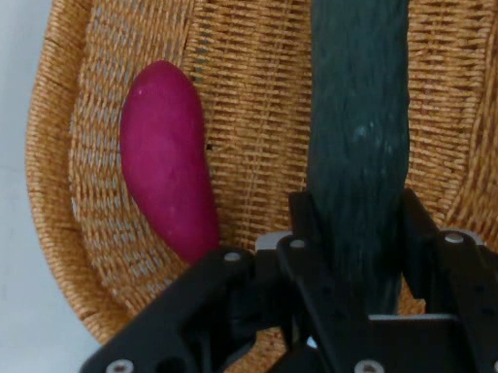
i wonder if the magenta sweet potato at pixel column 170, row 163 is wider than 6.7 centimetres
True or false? false
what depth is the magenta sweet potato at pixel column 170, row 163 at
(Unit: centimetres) 31.3 centimetres
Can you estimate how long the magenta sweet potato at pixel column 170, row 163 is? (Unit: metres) 0.108 metres
